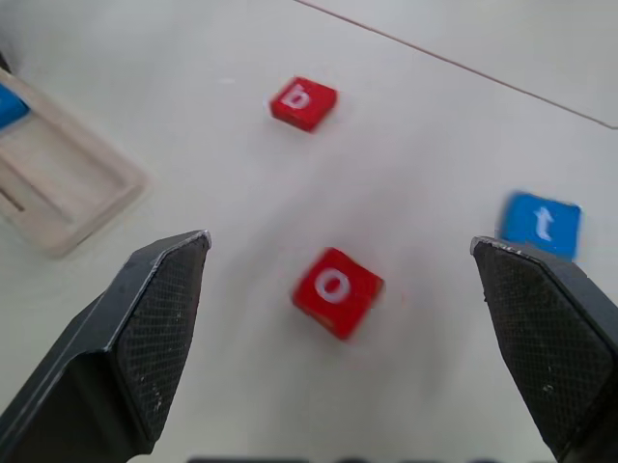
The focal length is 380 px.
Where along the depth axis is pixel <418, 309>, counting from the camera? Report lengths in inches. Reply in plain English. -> Pixel <418, 309> sits about 6.1in away.
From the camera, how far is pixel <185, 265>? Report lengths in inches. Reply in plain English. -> 3.4in.
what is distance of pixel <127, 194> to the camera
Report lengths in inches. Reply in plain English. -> The depth is 8.0in.
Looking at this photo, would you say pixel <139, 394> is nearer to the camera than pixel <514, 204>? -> Yes
